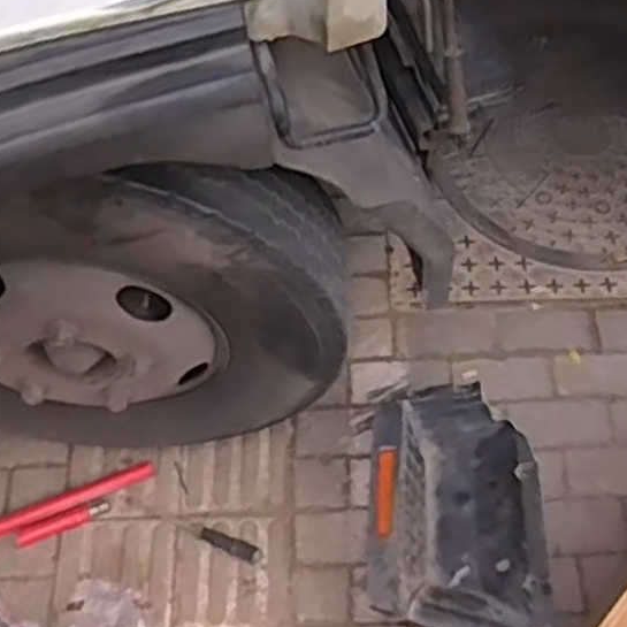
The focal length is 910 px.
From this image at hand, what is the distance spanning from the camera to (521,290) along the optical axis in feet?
5.905

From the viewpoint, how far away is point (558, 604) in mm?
1467

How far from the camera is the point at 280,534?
5.158 feet

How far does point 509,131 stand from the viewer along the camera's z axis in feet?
6.465

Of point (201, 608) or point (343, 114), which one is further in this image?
point (201, 608)

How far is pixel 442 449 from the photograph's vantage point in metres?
1.583

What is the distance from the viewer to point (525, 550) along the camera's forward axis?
4.610 feet

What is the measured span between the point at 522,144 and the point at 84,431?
1087 mm

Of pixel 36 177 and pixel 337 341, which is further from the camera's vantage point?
pixel 337 341

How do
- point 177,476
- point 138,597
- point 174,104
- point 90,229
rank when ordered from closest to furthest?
point 174,104, point 90,229, point 138,597, point 177,476

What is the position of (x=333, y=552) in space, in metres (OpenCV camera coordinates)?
(0.035, 0.413, 1.554)

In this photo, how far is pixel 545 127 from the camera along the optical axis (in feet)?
6.425

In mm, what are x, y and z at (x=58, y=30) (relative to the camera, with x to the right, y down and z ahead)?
(-231, -258, 875)

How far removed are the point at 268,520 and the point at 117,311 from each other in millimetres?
534

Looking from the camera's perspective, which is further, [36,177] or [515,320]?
[515,320]

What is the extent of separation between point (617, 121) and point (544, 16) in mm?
319

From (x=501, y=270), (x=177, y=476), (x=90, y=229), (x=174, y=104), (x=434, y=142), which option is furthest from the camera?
(x=501, y=270)

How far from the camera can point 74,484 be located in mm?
1634

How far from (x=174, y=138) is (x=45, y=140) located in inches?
4.54

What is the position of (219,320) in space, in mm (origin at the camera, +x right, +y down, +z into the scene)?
(-127, 10, 1270)

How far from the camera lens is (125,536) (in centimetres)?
160.0

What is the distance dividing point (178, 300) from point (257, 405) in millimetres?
319

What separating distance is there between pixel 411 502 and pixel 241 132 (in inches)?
29.77
